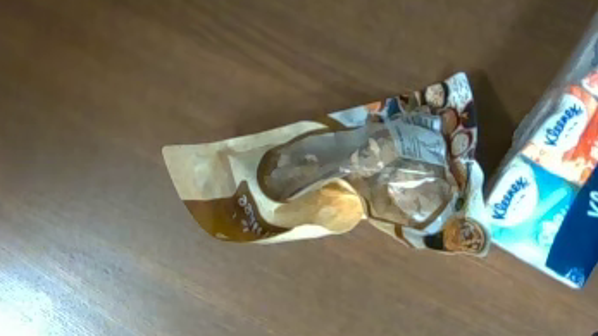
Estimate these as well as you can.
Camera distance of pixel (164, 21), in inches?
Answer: 17.8 in
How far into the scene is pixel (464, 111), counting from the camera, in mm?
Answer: 386 mm
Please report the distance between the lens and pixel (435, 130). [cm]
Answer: 38.6 cm
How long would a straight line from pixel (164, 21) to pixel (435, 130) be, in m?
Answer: 0.232 m
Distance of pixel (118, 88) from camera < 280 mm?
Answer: no
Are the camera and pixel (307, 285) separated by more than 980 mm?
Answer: no
